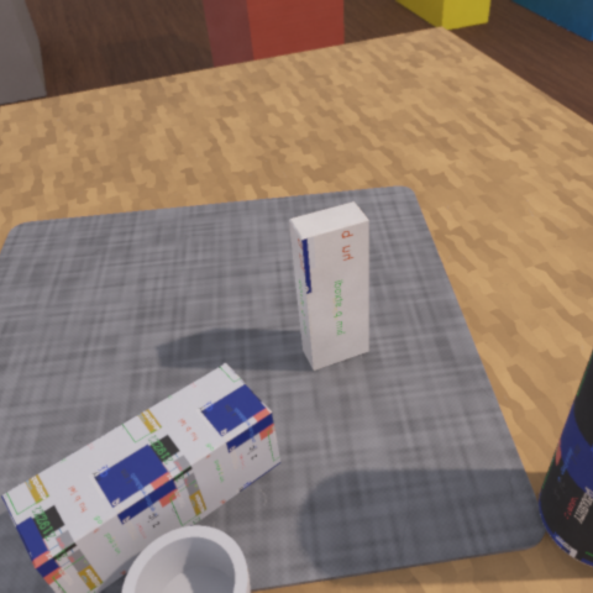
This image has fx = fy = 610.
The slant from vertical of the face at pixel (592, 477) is 0°.
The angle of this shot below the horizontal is 43°.
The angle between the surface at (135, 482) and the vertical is 90°.
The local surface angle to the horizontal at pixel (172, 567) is 82°.
